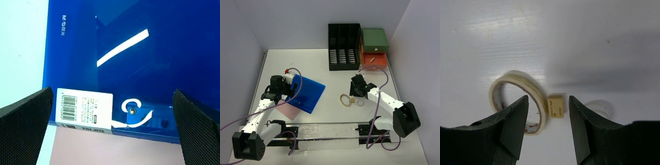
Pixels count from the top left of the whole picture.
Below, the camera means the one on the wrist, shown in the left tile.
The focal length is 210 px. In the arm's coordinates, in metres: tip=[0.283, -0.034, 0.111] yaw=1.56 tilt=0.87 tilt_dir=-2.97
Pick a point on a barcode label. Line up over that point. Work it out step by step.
Barcode label: at (83, 108)
Going straight down, the gripper lands at: (132, 79)
Offset right in the image ≈ -0.057 m
Offset up in the image ≈ -0.036 m
Image right, in the arm's axes = (cos(yaw), sin(yaw)) = (cos(1.56), sin(1.56)) = (0.011, 1.000)
Image up, in the arm's axes = (-sin(yaw), cos(yaw)) = (-1.000, 0.011)
Move = offset right · image right + offset up · image up = -0.057 · (0.011, 1.000) + (-0.036) · (-1.000, 0.011) = (0.035, -0.057) m
Target = tip + move = (0.283, -0.034) + (0.035, -0.057) = (0.318, -0.091) m
Length of the move = √(0.035² + (-0.057)²) = 0.067 m
Lined up before the move (within 0.02 m)? 0.067 ≥ 0.02, so no
